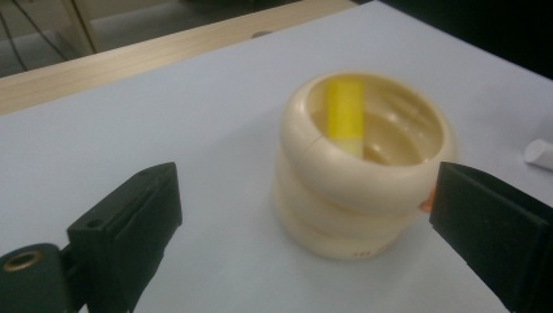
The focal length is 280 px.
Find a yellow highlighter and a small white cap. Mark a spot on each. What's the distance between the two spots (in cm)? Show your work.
Yellow highlighter: pixel (344, 88), depth ≈ 18.8 cm
Small white cap: pixel (538, 153), depth ≈ 27.9 cm
Gap in the image plane ≈ 21.9 cm
Depth gap = 27.9 - 18.8 = 9.1 cm
Distance = √(gap in the image plane² + depth gap²) = √(21.9² + 9.1²) = 23.7 cm
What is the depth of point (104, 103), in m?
0.282
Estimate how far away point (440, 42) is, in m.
0.447
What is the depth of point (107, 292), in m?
0.061
